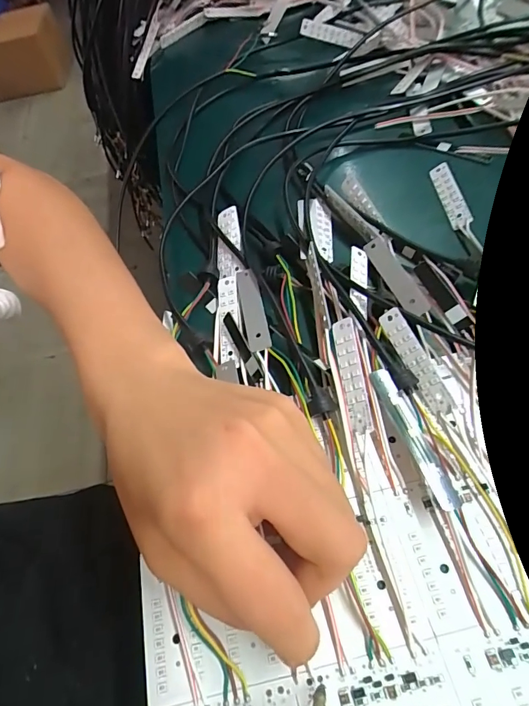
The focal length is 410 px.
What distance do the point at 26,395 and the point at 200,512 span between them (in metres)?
1.214

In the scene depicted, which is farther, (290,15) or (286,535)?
(290,15)

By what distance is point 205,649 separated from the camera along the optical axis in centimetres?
16.7

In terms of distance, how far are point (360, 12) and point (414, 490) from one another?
43.9 centimetres

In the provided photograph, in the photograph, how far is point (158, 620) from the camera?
17.5 centimetres

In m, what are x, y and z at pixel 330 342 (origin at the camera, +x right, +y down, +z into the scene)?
(0.035, -0.005, 0.218)

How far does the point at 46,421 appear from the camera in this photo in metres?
1.138

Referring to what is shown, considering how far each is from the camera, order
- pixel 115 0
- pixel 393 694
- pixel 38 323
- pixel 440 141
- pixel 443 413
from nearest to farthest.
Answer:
pixel 393 694 < pixel 443 413 < pixel 440 141 < pixel 115 0 < pixel 38 323

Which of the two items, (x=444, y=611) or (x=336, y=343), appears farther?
(x=336, y=343)

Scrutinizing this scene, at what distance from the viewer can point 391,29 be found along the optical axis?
376 mm

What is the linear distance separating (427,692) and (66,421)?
116.4 cm

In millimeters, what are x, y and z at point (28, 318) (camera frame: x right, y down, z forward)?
(-638, -94, 1115)

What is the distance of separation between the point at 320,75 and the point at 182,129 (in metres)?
0.131

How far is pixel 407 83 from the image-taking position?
0.343 metres

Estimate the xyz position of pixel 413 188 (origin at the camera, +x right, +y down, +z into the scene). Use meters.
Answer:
(0.106, -0.117, 0.295)

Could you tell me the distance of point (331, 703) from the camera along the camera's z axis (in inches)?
6.04

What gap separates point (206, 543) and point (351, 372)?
4.48 inches

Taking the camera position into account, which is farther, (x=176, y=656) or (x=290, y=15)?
(x=290, y=15)

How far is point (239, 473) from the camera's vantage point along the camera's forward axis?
0.126m

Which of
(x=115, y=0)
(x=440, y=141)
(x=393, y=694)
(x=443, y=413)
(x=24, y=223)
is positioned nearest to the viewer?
(x=393, y=694)

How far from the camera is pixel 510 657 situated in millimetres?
154

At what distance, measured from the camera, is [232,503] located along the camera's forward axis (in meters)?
0.123

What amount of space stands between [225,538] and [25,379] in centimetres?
121.9
